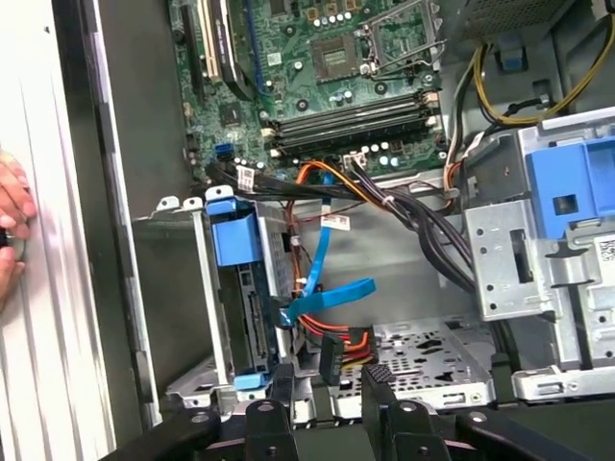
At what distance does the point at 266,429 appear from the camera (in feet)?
0.326

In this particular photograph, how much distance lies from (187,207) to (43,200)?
0.305m

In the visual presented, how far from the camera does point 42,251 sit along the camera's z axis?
1.417ft

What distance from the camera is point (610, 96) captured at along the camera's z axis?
269 millimetres

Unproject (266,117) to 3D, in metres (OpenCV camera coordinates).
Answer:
(-0.038, -0.116, 0.371)

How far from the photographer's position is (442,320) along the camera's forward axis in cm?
36.1

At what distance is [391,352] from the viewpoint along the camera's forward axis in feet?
1.016

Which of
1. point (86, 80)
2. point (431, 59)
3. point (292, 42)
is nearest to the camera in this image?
point (86, 80)

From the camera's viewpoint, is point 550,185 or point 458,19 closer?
point 550,185

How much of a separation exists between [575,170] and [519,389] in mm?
115

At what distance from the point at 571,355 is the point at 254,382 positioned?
0.173 metres

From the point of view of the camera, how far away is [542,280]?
0.652 ft

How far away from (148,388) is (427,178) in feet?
0.934

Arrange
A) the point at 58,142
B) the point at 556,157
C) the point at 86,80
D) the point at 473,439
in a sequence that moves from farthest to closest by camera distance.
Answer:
1. the point at 58,142
2. the point at 86,80
3. the point at 556,157
4. the point at 473,439

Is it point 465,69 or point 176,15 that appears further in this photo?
point 176,15

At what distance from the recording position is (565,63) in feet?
1.085

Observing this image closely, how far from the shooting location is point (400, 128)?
0.332 meters

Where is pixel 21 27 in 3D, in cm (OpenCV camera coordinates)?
(-33.1, -24.3, 43.9)

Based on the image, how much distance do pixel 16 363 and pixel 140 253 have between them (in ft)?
0.977

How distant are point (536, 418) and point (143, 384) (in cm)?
21.6

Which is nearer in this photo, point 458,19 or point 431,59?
point 458,19

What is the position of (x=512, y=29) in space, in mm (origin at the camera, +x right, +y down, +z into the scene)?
(170, -171, 310)

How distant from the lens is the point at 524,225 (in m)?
0.200
